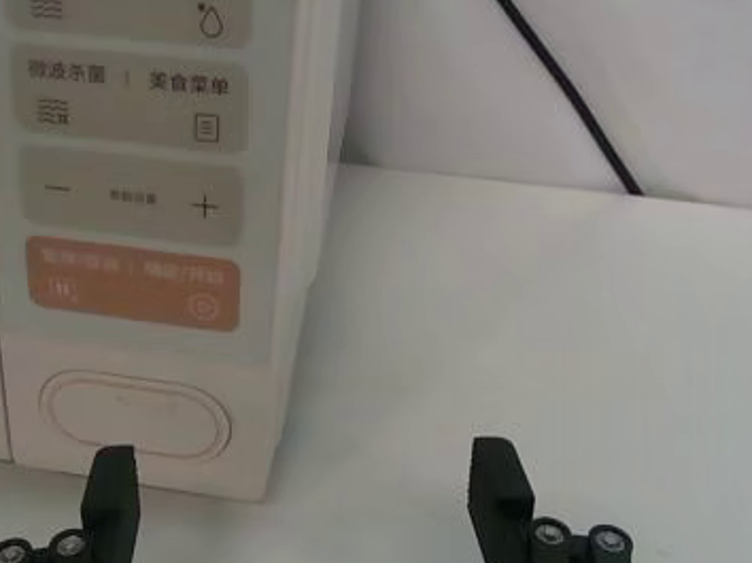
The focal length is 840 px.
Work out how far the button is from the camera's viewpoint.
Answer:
About 241mm
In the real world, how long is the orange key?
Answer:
About 57mm
